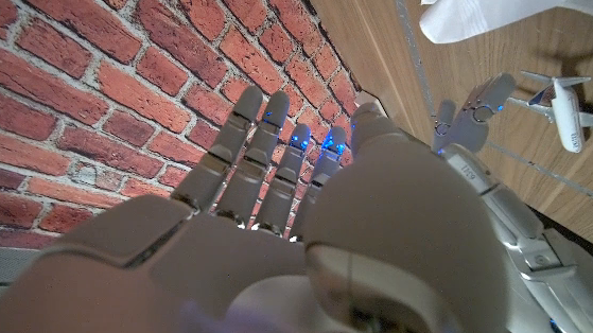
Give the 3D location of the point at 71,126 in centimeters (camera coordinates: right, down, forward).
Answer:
(-43.1, -7.0, 43.3)

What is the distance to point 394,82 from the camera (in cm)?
57.4

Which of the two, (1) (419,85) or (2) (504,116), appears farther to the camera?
(1) (419,85)

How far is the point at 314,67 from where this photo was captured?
655 mm

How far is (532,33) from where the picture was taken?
9.98 inches

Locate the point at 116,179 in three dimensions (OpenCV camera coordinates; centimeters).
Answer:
(-42.3, 2.9, 53.2)

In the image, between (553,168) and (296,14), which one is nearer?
(553,168)

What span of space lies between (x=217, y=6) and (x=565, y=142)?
1.854 feet

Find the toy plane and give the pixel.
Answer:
(567, 109)

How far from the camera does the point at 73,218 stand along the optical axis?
1.744ft

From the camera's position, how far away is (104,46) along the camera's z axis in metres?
0.397

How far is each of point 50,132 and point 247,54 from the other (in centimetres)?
40.7

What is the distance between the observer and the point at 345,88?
759 mm

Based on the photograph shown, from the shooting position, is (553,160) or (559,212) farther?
(559,212)

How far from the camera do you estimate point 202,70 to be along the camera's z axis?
19.75 inches

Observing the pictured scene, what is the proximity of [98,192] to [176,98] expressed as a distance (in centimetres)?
28.3

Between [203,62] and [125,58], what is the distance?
138 millimetres

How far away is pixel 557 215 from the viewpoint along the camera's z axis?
51.8cm
